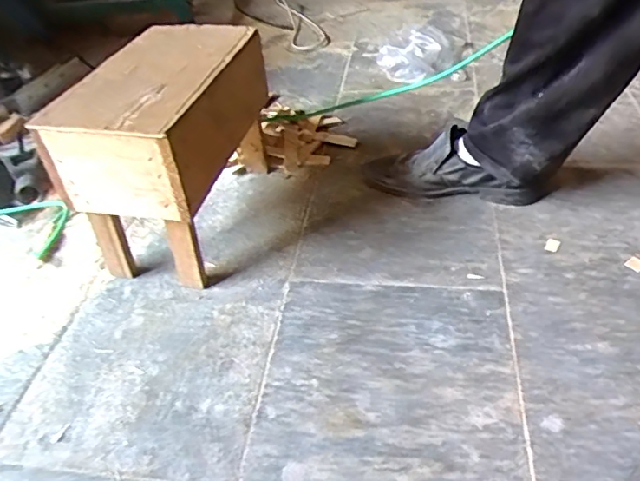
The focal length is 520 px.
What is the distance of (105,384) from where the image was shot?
0.669m

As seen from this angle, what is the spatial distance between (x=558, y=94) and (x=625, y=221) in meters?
0.273

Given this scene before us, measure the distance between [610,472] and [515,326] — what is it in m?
0.192

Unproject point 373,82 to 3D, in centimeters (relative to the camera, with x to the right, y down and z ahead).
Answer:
(12.1, -36.0, 118.8)

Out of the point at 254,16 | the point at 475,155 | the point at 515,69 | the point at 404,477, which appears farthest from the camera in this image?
the point at 254,16

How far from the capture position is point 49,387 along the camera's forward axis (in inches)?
26.49

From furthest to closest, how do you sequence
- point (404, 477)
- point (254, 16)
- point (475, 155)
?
1. point (254, 16)
2. point (475, 155)
3. point (404, 477)

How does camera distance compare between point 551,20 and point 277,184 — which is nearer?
point 551,20

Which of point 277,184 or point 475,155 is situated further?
point 277,184

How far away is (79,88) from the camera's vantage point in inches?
26.86

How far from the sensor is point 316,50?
1.332 meters

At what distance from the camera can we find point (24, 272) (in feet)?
2.767

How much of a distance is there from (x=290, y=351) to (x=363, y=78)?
2.457 feet

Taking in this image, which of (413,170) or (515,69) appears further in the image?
(413,170)

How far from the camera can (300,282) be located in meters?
0.757

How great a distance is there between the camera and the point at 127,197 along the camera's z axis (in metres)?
0.674

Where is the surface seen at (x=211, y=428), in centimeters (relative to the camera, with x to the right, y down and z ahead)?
(-12.6, 21.7, 60.4)

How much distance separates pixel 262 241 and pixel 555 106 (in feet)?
1.511

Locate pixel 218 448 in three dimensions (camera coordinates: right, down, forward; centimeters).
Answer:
(-11.4, 23.2, 58.4)

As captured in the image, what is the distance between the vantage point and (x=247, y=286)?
2.498 feet

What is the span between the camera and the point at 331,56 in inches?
51.26

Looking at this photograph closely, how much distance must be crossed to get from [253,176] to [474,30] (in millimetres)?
805

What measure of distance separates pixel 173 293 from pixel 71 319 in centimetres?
15.1
